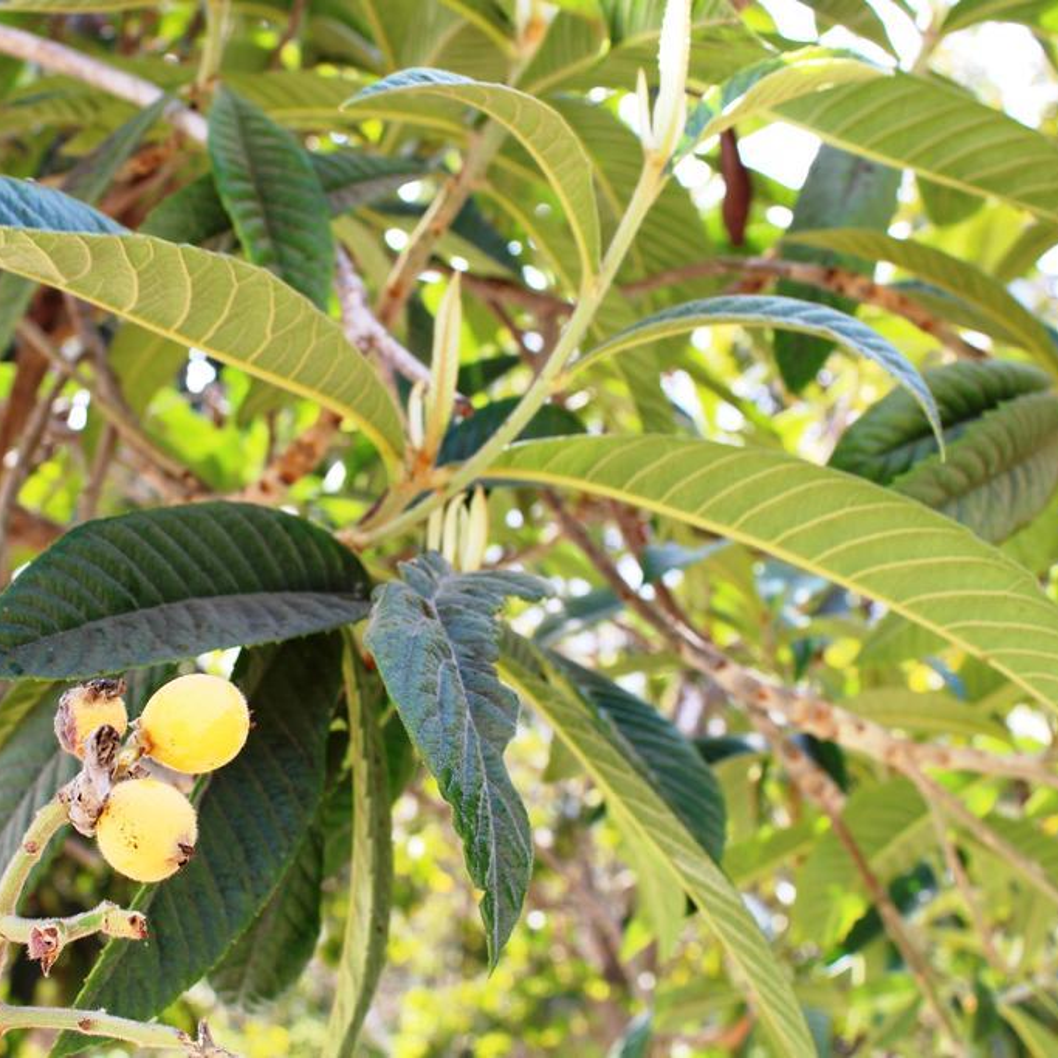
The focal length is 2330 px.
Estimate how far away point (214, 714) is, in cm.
63.5
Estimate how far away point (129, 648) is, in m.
0.83
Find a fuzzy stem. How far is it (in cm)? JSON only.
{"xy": [93, 1026], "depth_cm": 64.7}
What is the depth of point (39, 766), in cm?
94.2
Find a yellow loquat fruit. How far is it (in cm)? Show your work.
Position in the image: (146, 831)
Edge pixels: (140, 779), (152, 880)
Span in pixels = √((152 - 140)² + (880 - 779)²) = 102 px
Physical span ≈ 2.7 cm
Depth = focal length × physical span / span in pixels = 2330 × 2.7 / 102 = 61.7 cm
